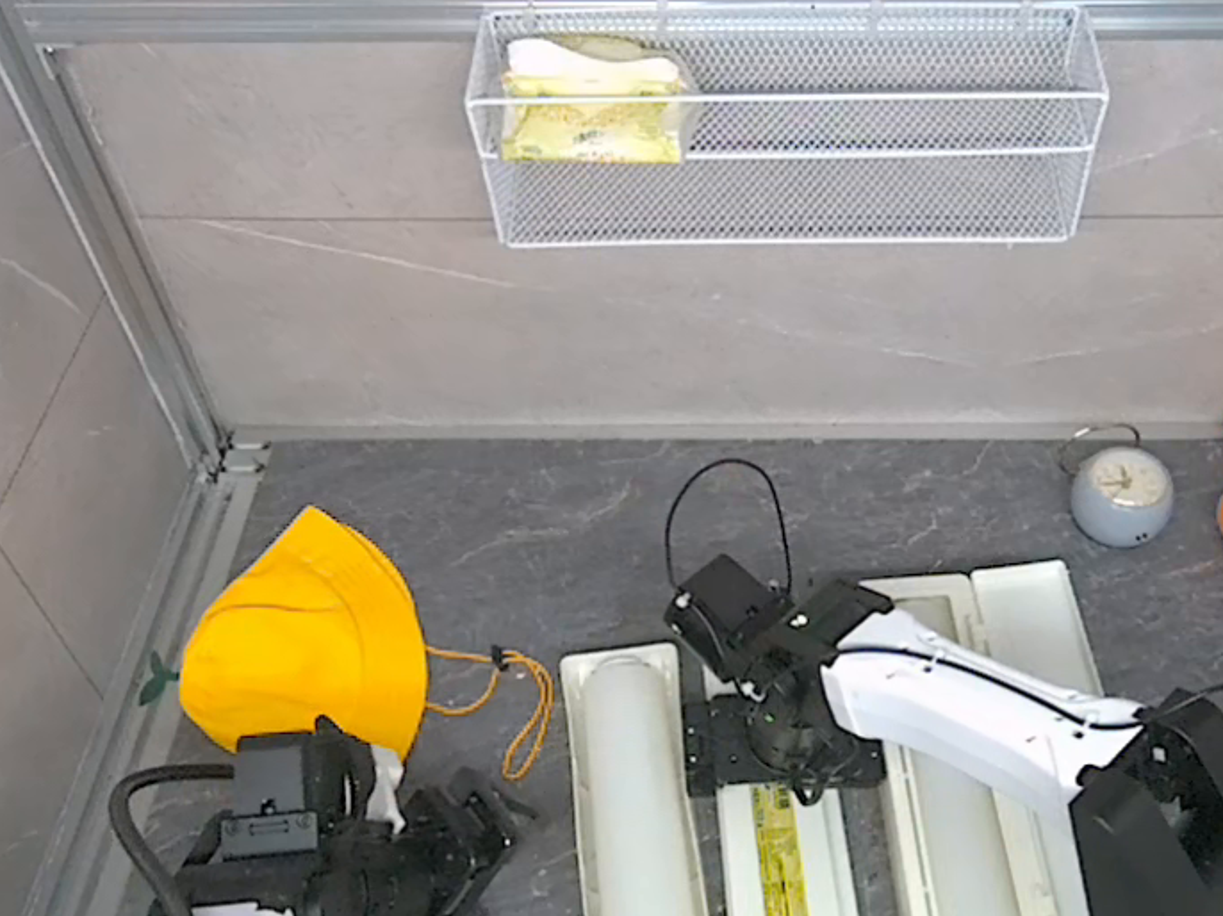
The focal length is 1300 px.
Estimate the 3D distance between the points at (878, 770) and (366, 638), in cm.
43.9
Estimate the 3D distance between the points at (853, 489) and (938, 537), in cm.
9.4
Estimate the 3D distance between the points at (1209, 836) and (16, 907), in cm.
86.9
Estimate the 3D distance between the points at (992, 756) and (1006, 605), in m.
0.376
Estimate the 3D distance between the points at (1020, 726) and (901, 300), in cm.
59.2
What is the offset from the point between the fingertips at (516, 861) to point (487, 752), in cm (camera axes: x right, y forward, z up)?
-4.9, 14.0, 5.1
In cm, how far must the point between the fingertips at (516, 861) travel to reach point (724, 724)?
16.9
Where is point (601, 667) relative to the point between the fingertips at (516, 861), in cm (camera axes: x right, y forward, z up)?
4.3, 12.1, 12.0
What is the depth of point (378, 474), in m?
1.208
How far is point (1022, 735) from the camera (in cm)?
63.7
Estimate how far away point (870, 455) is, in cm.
121.8
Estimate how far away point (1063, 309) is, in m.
1.163
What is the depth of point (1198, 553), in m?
1.141
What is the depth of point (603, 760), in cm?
94.9
